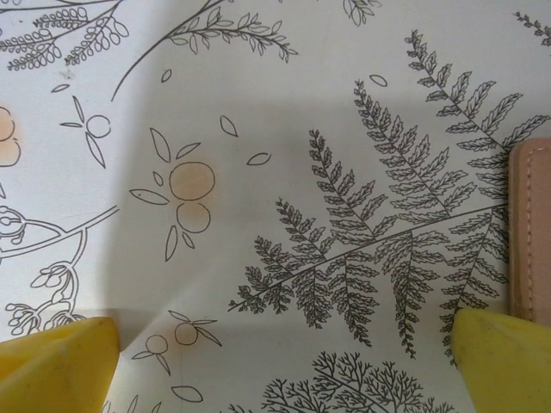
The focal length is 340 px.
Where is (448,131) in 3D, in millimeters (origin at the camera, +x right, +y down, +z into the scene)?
(47, -21, 91)

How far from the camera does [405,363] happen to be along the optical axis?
9.4 cm

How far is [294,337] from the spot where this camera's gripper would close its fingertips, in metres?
0.004

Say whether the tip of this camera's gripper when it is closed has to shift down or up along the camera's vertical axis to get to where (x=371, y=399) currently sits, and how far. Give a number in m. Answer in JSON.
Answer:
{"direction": "down", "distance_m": 0.021}

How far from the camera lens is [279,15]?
91mm

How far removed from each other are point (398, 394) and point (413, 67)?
92mm

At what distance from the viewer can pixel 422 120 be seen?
0.300ft

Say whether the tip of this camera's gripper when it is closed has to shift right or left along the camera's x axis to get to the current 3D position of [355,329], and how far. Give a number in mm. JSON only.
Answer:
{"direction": "right", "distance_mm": 20}

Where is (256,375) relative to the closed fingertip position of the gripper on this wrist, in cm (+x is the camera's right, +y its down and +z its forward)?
(-0.8, 1.4, 0.2)

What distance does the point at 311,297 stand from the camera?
0.094 metres

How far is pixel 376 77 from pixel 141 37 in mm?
66

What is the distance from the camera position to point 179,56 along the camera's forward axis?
0.302ft

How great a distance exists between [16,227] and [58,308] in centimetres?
2.6

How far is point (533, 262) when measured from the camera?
0.090 metres

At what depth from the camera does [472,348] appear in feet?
0.279

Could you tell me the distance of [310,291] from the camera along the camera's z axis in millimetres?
94

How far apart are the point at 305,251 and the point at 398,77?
54mm

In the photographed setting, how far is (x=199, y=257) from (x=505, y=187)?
0.087 meters

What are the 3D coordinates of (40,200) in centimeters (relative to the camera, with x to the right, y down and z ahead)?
(-6.8, -0.2, 9.5)

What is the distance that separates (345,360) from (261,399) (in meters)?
0.027

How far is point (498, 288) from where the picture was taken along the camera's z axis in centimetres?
9.3

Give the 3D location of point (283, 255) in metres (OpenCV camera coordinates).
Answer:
(0.001, 0.013, 0.094)
